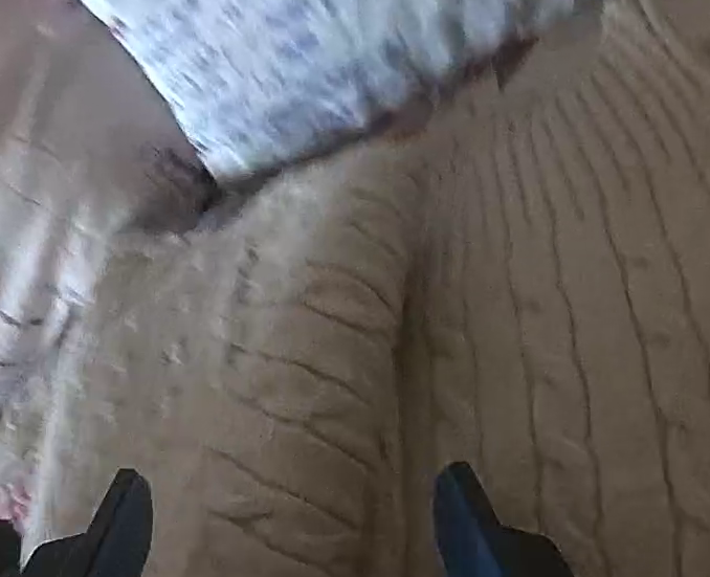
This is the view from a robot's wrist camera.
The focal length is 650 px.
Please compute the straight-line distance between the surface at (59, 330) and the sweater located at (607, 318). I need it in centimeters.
33.9
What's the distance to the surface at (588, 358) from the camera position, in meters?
0.140
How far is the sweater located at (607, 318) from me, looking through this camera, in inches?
5.5
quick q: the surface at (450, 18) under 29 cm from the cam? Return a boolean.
True
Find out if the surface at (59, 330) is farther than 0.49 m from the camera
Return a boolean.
False
